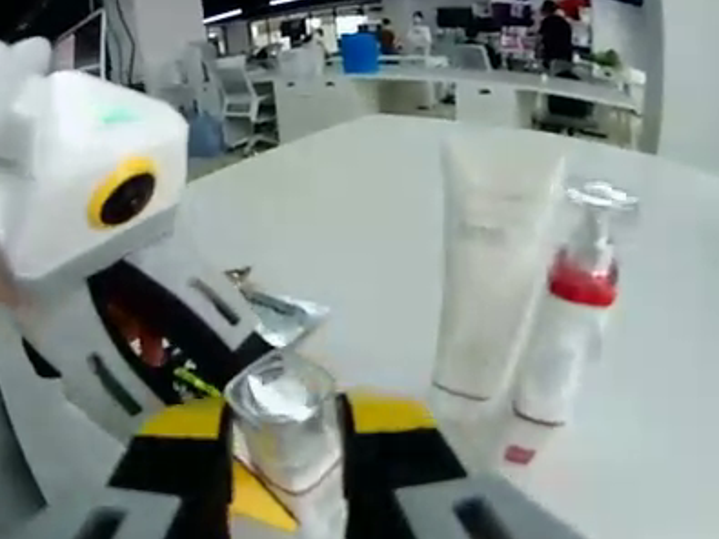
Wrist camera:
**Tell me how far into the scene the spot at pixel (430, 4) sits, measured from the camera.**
About 436 cm

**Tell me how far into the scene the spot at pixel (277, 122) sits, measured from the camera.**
About 326 cm

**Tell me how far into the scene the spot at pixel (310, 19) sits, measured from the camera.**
About 465 cm

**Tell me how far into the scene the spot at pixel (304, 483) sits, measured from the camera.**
About 11 cm

